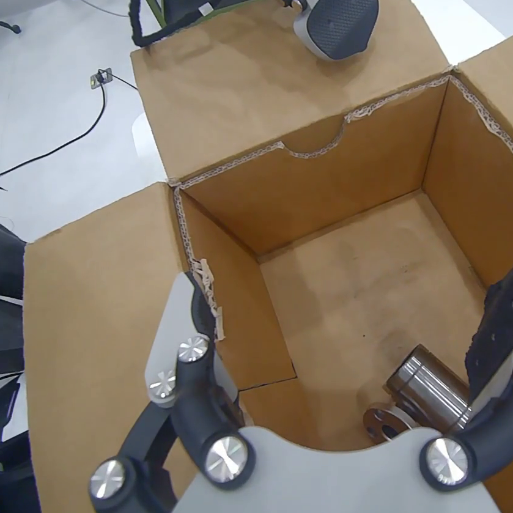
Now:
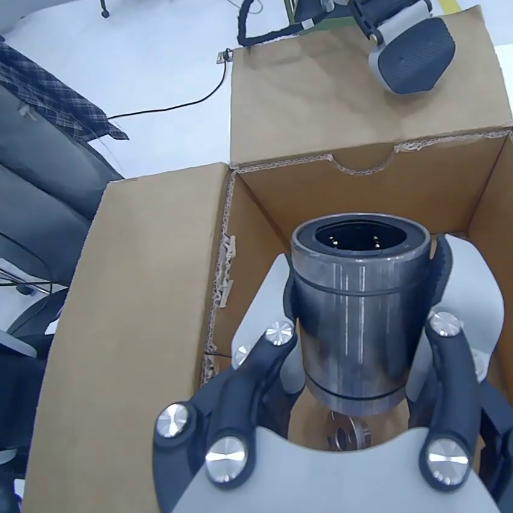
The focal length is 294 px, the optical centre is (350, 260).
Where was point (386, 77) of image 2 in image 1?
[320, 44]
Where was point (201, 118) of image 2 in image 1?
[94, 154]
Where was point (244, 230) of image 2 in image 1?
[209, 250]
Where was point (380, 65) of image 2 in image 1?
[310, 32]
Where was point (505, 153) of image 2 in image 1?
[449, 99]
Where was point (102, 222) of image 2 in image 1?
[37, 290]
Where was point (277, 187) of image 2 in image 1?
[230, 193]
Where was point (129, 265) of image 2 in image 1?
[90, 330]
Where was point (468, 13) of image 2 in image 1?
out of view
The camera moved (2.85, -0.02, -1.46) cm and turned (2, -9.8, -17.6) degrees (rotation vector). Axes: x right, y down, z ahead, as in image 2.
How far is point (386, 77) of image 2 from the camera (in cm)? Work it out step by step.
In image 1: (320, 44)
Lens distortion: too large to triangulate
Depth ~ 19.6 cm
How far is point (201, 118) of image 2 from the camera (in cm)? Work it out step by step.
In image 1: (94, 154)
Lens distortion: too large to triangulate
Depth ~ 140.5 cm
